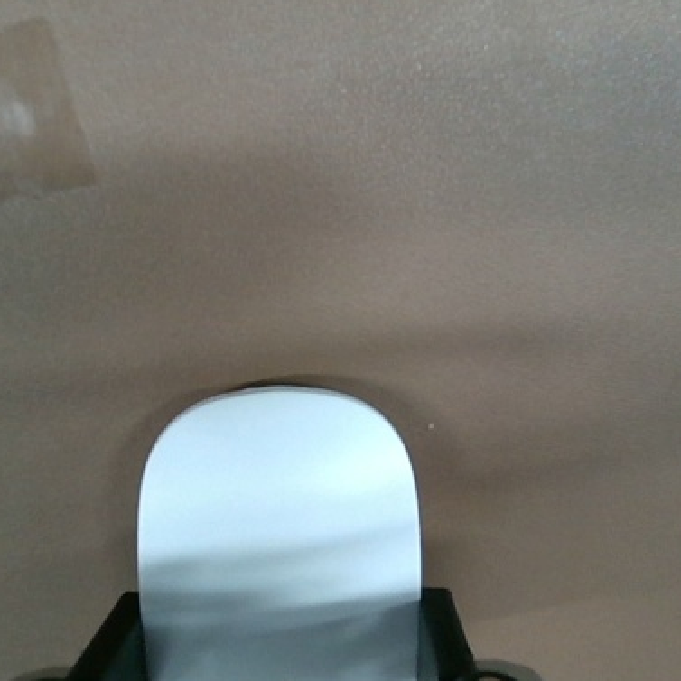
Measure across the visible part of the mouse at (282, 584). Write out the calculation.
Real size ≈ 5.9 cm
Endpoints: (138, 584), (419, 584)
Size in the image = 419 − 138 = 281 px
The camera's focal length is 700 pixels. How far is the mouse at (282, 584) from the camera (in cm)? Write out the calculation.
Distance = focal length × real size ÷ size in the image = 700 × 5.9 ÷ 281 = 14.7 cm
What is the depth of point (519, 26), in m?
0.13
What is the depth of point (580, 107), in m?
0.14
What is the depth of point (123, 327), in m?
0.14
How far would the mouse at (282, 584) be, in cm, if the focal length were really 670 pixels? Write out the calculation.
Distance = focal length × real size ÷ size in the image = 670 × 5.9 ÷ 281 = 14.1 cm
